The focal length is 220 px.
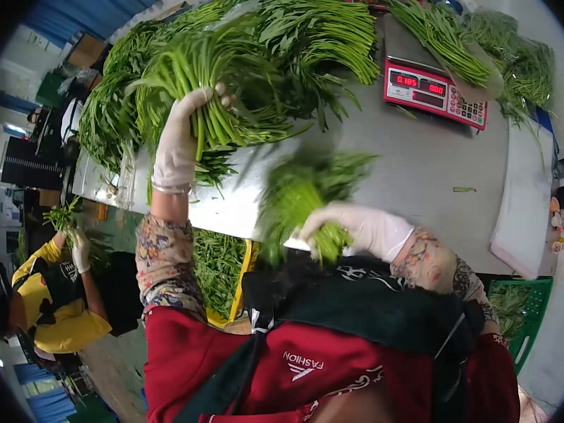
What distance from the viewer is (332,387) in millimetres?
134

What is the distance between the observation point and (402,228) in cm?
24.1

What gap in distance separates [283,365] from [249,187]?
420 mm

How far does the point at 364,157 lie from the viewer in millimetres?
453

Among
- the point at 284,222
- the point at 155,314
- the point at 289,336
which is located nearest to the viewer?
the point at 289,336

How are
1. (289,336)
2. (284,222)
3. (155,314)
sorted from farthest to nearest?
(284,222) → (155,314) → (289,336)

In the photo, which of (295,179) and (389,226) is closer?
(389,226)

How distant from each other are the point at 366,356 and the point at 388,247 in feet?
0.474

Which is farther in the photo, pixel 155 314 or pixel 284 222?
pixel 284 222

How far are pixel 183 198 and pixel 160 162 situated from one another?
0.062 meters

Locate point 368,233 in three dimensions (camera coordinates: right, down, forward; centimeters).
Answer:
(11.0, 2.7, 25.9)

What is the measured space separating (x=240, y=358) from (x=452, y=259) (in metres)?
0.283

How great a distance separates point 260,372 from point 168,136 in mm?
274

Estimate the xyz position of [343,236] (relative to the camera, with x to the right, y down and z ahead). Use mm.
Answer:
(83, 34, 283)

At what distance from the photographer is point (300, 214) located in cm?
31.4

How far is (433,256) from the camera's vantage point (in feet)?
0.744

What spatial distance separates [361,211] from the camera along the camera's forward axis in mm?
261

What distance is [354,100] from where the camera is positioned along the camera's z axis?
47.7 centimetres

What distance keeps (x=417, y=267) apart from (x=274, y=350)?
0.200m

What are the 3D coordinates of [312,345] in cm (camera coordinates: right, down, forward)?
(2.8, 12.7, 17.6)

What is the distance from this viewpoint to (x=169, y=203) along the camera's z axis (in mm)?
268

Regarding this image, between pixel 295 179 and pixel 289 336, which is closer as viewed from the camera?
pixel 289 336

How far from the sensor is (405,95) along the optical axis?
1.328ft
